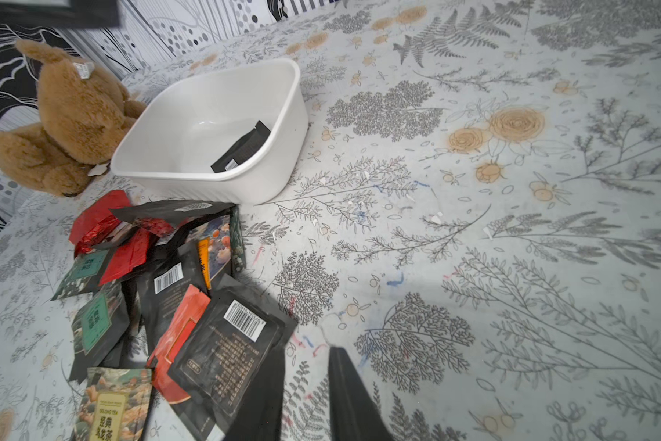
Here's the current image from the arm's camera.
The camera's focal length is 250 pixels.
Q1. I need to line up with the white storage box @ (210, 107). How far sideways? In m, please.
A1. 0.148 to the left

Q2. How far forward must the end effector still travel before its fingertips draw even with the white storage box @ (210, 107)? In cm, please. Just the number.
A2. 34.0

